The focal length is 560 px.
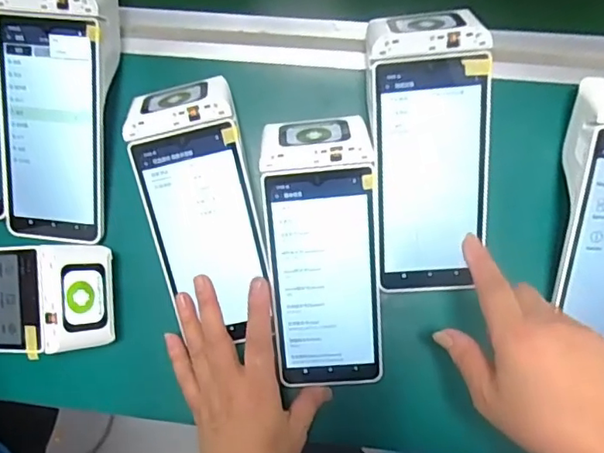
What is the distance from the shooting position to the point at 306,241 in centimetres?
41.5

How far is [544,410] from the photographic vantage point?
33.1 cm

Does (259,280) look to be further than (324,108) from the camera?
No

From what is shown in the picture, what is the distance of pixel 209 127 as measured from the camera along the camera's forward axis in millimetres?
398

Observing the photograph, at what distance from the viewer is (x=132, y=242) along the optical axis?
1.512ft

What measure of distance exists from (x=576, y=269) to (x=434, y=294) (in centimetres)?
10.0

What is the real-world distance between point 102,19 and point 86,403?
0.30 metres

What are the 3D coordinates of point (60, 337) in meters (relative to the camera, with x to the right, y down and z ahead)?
(-0.174, 0.079, 0.389)

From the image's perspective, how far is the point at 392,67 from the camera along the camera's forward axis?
15.82 inches

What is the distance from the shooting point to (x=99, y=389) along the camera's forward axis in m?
0.46

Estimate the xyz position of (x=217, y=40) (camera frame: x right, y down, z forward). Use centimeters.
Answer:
(-6.8, -14.7, 46.0)

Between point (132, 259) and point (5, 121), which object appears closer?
point (5, 121)

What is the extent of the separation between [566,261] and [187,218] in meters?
0.28

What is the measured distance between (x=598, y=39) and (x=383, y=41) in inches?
7.55

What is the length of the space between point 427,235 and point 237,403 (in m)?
0.19

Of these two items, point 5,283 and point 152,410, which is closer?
point 5,283

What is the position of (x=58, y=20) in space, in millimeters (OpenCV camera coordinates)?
(-170, -143, 394)

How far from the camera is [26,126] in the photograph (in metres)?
0.41

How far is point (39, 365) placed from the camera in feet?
1.44

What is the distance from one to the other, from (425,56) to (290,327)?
214 millimetres

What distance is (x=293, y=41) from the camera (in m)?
0.46
